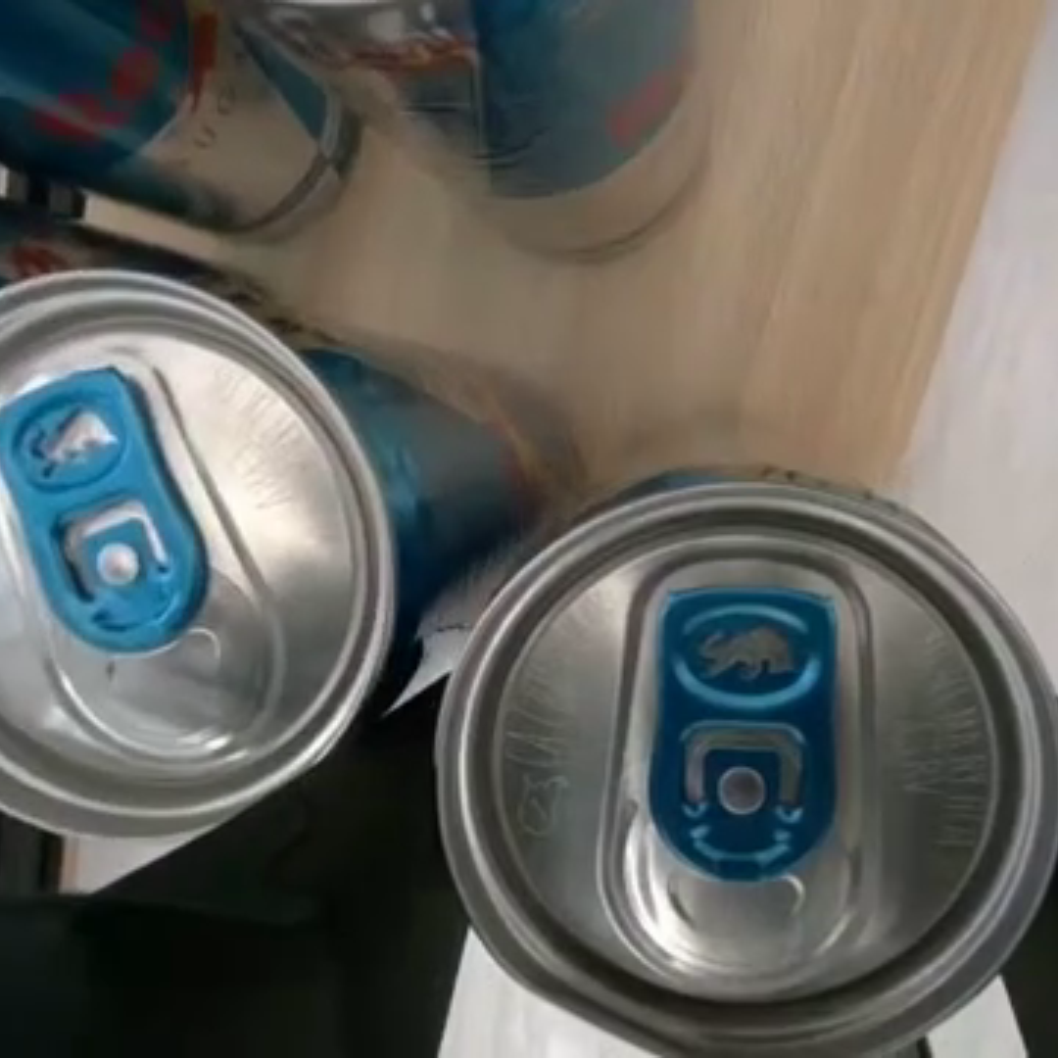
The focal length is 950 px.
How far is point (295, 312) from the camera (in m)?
0.216
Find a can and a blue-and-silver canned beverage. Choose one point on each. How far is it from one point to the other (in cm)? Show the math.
Can: pixel (753, 768), depth ~ 7.6 cm
Blue-and-silver canned beverage: pixel (177, 504), depth ~ 8.3 cm
Offset in the image plane ~ 5.4 cm
Depth offset = 8.3 - 7.6 = 0.7 cm
Distance = sqrt(offset in the image plane**2 + depth offset**2) = sqrt(5.4**2 + 0.7**2) = 5.4 cm
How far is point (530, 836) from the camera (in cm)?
7.7
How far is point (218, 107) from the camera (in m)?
0.156
